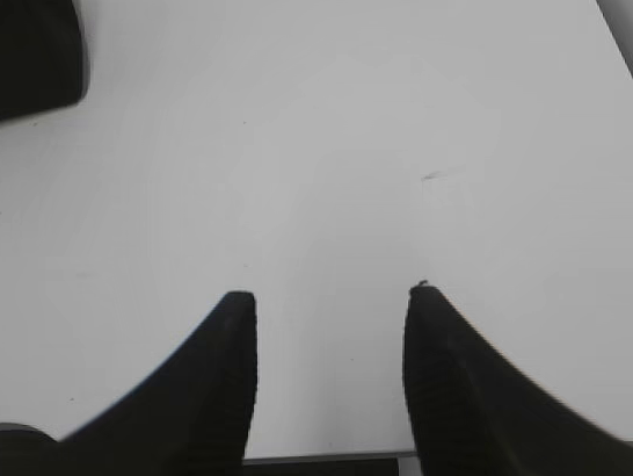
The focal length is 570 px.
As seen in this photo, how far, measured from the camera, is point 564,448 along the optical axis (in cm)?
6.7

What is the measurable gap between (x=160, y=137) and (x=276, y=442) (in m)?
0.224

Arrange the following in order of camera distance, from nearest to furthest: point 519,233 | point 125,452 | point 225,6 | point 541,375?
1. point 125,452
2. point 541,375
3. point 519,233
4. point 225,6

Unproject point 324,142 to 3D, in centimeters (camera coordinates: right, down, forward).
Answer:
(0.5, -6.8, 40.1)

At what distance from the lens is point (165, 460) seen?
0.065 metres

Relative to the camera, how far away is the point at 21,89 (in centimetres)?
39.6

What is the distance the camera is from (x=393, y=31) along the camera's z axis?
0.459 meters

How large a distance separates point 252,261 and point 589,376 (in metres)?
0.203

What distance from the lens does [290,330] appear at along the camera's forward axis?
13.00 inches

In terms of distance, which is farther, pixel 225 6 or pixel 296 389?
pixel 225 6

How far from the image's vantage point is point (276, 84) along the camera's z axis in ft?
1.413

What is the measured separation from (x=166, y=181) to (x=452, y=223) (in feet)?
0.630

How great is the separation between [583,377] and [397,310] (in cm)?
10.7

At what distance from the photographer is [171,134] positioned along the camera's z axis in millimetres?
407

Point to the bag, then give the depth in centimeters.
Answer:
(17, 28), 35.8 centimeters

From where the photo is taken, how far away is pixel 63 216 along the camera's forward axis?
373 mm

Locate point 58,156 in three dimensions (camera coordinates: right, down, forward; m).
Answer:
(-0.177, -0.056, 0.399)

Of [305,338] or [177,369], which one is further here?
[305,338]
